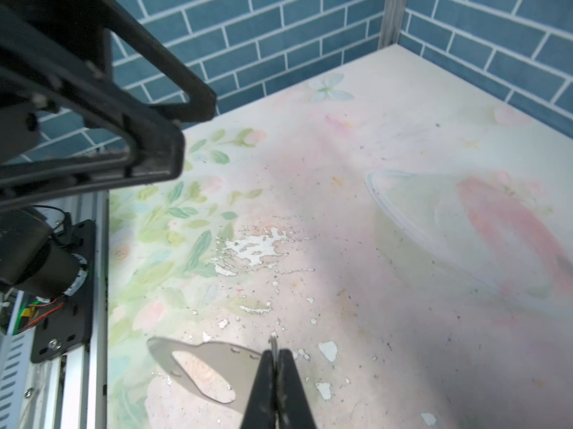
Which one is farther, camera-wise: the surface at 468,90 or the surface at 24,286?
the surface at 468,90
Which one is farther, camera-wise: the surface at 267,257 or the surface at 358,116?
the surface at 358,116
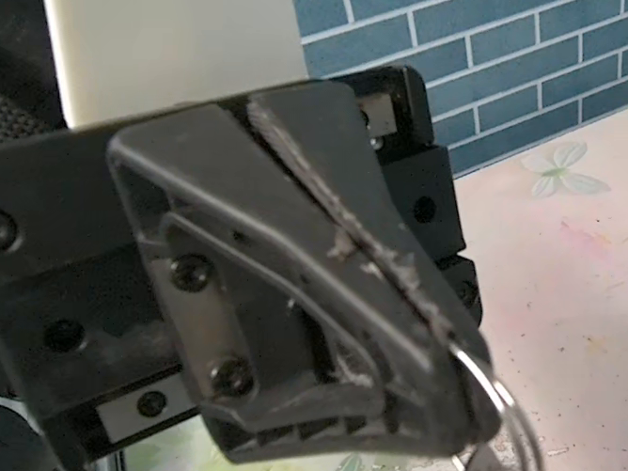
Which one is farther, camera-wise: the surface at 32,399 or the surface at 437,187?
the surface at 437,187
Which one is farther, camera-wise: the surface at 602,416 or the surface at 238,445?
the surface at 602,416
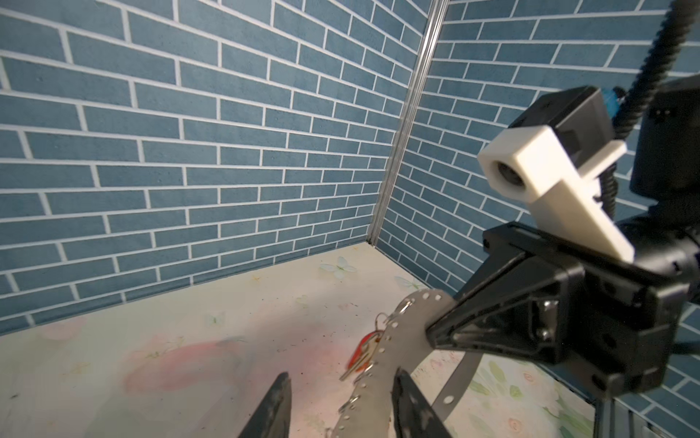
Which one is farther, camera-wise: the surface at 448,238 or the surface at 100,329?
the surface at 448,238
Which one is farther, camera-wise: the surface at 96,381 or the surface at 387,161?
the surface at 387,161
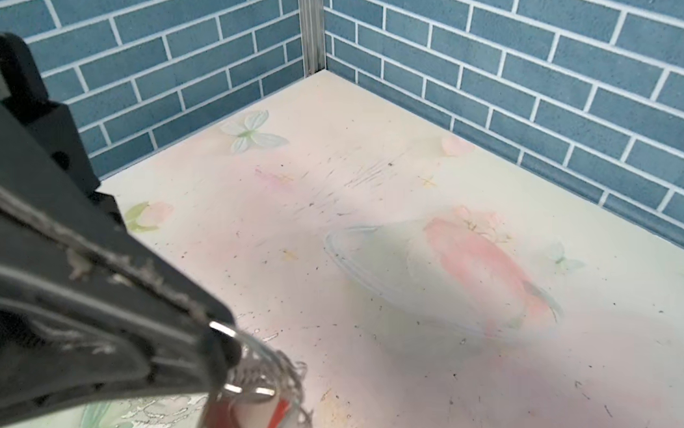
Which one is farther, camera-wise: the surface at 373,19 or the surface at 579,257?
the surface at 373,19
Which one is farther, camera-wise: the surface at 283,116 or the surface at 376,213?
the surface at 283,116
